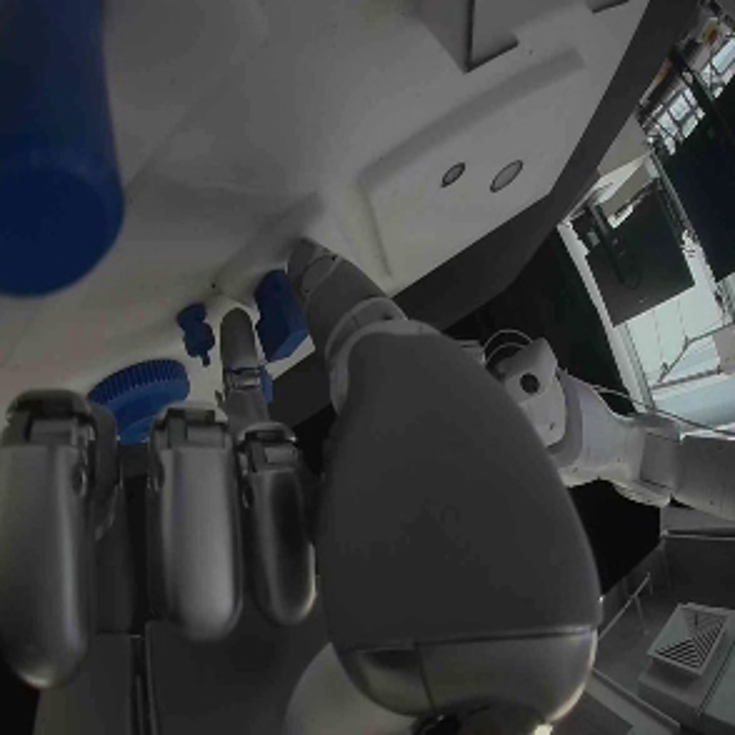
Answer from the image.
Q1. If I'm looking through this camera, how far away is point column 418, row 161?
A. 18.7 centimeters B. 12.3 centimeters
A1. B. 12.3 centimeters

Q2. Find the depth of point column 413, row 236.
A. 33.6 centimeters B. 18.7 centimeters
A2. B. 18.7 centimeters

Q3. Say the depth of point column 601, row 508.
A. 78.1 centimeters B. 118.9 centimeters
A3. B. 118.9 centimeters

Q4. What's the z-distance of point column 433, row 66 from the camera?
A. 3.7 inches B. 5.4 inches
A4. A. 3.7 inches

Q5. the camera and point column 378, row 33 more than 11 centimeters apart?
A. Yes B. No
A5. B. No

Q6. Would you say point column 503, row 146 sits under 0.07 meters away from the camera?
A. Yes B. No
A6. B. No

